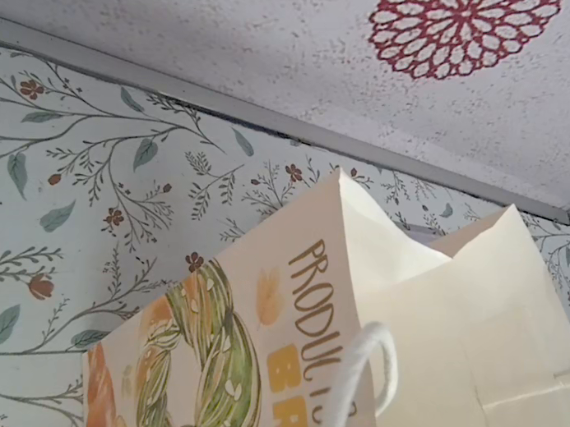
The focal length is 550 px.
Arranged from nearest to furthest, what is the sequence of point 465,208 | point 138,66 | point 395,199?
1. point 138,66
2. point 395,199
3. point 465,208

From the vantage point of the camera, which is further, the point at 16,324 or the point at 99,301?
the point at 99,301

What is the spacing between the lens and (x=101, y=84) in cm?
46.2

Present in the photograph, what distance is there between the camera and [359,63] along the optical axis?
1.795 ft

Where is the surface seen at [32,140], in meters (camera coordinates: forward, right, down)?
(0.412, -0.185, -0.049)

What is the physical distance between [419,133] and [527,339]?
46.0cm

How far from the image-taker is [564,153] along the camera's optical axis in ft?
2.37

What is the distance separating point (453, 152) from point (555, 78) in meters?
0.15

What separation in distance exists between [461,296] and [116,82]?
1.139 feet

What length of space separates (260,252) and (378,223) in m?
0.04

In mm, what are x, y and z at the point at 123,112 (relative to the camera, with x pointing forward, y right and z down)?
(461, -133, -76)

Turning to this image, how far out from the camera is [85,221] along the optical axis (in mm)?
409

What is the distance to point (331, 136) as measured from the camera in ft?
2.00

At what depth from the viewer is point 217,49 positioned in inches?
20.17

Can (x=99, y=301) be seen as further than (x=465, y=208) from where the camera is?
No

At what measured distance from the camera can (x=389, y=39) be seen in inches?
20.51

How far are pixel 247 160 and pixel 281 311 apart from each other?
0.34m

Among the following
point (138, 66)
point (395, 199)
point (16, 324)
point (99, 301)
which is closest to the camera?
point (16, 324)

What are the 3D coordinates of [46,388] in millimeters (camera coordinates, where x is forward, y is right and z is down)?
(354, -154, 107)

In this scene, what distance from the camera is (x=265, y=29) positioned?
1.631ft

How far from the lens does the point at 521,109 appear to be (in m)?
0.63

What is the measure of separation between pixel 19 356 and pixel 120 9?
0.883 feet
